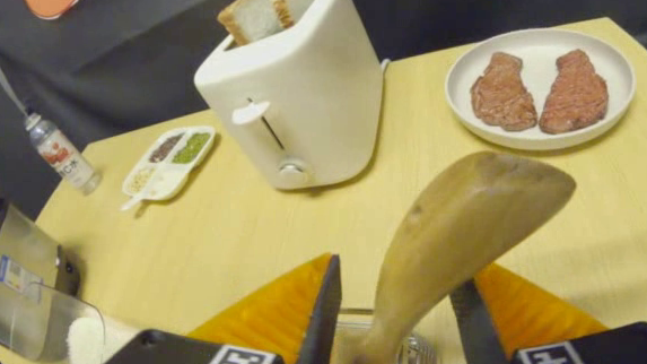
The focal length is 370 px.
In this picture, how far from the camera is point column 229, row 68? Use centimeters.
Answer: 28.0 cm.
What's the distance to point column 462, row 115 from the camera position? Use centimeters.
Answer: 31.4 cm.
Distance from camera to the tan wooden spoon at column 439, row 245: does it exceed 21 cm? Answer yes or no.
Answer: No.
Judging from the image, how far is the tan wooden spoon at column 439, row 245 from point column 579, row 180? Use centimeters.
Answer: 23.5 cm.
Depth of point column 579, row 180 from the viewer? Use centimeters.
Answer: 24.2 cm.
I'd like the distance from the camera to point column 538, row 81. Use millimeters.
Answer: 323 mm.
